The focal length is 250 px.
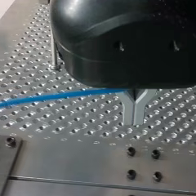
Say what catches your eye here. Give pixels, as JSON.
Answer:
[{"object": "blue cable", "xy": [32, 98]}]

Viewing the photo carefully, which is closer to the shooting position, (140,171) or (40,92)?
(140,171)

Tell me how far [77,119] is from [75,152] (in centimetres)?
5.3

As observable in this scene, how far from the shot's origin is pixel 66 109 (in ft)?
1.127

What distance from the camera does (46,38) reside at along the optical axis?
0.467m

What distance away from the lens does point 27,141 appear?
30.0 centimetres

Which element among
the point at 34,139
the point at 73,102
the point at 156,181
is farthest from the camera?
the point at 73,102

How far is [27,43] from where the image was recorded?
0.451 m

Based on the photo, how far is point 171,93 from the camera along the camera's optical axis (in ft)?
1.263

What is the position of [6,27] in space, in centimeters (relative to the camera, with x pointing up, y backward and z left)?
(13.2, -48.5, 17.0)

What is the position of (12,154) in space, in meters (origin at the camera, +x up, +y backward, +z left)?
(-0.063, -0.281, 0.094)

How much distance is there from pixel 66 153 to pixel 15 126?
75 millimetres

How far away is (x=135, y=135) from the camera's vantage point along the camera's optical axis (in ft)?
1.047

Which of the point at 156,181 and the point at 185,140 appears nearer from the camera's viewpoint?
the point at 156,181

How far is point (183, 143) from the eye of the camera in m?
0.315

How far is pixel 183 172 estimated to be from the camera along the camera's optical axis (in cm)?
28.4

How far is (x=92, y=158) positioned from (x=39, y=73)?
177mm

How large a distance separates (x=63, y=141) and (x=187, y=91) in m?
0.215
